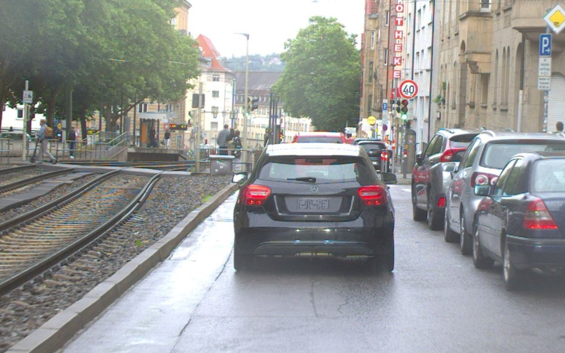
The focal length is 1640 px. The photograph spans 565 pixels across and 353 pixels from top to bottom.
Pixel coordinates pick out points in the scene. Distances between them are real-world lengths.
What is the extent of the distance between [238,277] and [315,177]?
1331mm

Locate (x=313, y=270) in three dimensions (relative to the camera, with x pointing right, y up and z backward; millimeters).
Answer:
(348, -1045, -18302)

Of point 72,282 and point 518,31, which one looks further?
point 518,31

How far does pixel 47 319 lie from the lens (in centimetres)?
1273

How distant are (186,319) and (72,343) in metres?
2.06

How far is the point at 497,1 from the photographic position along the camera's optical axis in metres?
59.7

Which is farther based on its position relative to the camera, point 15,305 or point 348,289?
point 348,289

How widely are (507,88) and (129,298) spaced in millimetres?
44762

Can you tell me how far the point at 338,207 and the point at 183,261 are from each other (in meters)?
2.98

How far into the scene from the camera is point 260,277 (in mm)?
17281

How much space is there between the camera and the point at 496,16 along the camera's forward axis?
59.5 meters

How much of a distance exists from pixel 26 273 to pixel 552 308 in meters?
5.73

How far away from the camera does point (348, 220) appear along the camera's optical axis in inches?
675

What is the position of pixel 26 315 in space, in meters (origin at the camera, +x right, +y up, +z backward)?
(-2.05, -1.11, -13.20)

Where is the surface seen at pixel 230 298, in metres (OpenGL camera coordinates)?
(-0.48, -1.12, -15.18)

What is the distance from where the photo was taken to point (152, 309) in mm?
14386

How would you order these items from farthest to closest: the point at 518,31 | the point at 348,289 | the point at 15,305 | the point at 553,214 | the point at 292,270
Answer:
the point at 518,31
the point at 292,270
the point at 348,289
the point at 553,214
the point at 15,305

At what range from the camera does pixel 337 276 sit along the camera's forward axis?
17458 mm

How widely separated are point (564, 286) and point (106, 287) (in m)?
4.21

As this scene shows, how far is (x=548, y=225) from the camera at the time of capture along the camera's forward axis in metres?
15.3

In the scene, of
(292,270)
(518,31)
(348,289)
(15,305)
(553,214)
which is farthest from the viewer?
(518,31)

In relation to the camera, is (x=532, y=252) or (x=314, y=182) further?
(x=314, y=182)

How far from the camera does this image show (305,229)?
17.1 m
